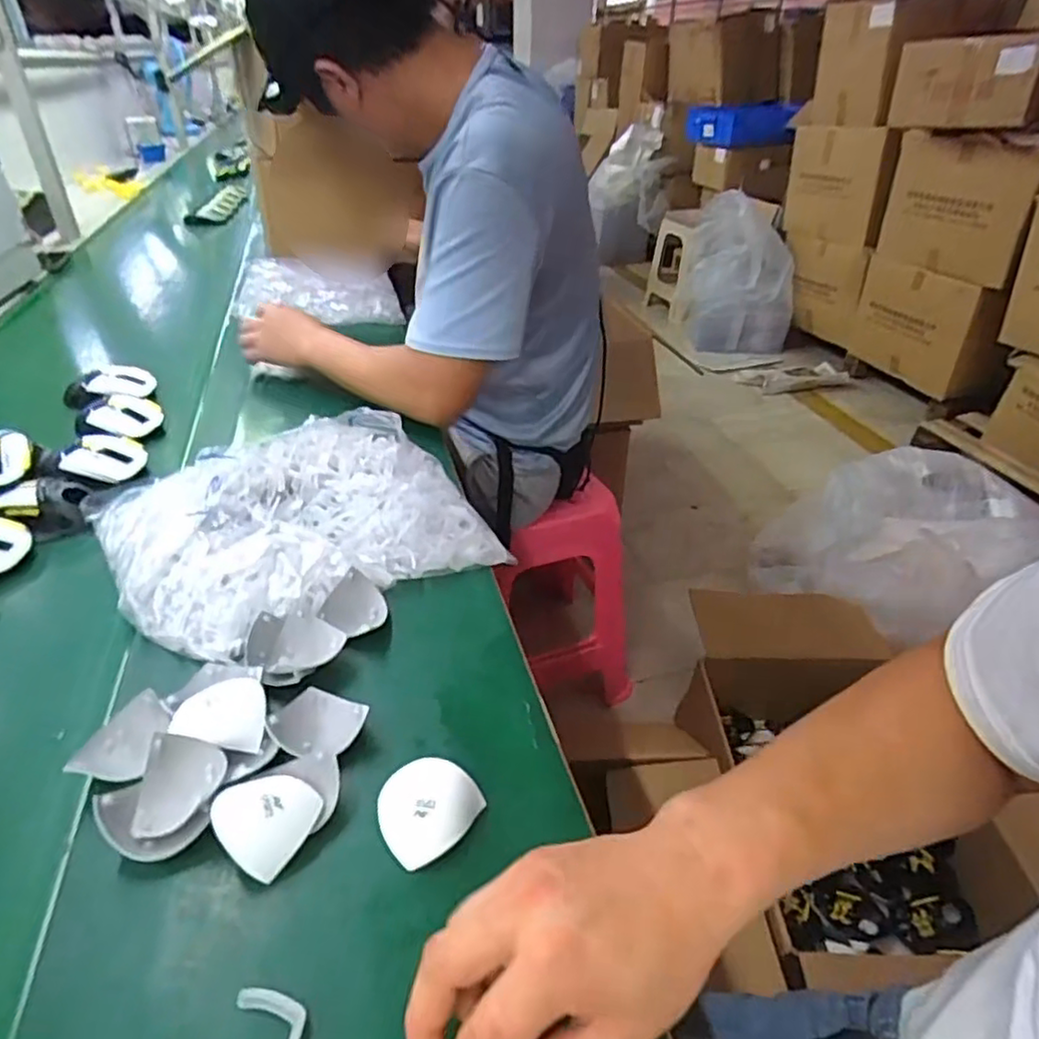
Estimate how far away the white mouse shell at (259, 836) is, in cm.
39.4
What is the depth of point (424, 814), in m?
0.392
